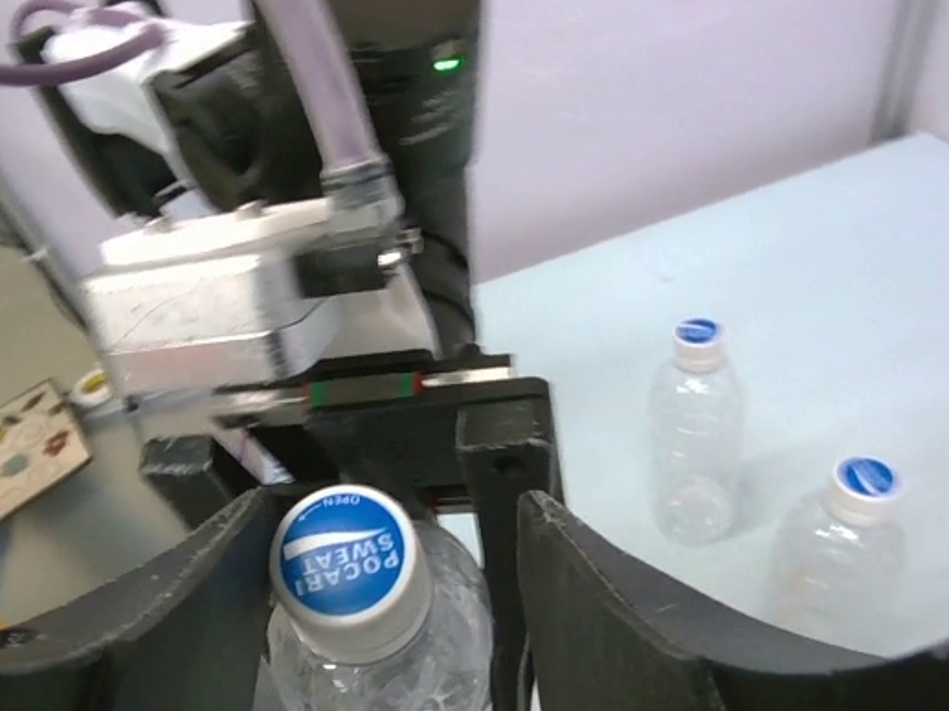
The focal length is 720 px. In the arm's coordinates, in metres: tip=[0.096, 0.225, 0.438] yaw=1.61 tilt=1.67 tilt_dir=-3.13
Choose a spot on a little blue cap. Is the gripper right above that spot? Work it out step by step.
Little blue cap: pixel (863, 485)
Where the gripper would land: (437, 598)
Gap right in the image ~ 0.183 m
Gap up in the image ~ 0.132 m
Image right, in the arm's axes = (cos(yaw), sin(yaw)) = (cos(1.61), sin(1.61)) = (-0.039, 0.999)
Image up, in the arm's axes = (-sin(yaw), cos(yaw)) = (-0.999, -0.039)
Move = gap right * image right + gap up * image up = 0.183 * (-0.039, 0.999) + 0.132 * (-0.999, -0.039) = (-0.139, 0.178) m
Goal = tip + move = (0.096, 0.225) + (-0.139, 0.178) = (-0.043, 0.403) m
Length of the move = sqrt((-0.139)**2 + 0.178**2) = 0.226 m
Lined up (within 0.02 m)? 0.226 >= 0.02, so no
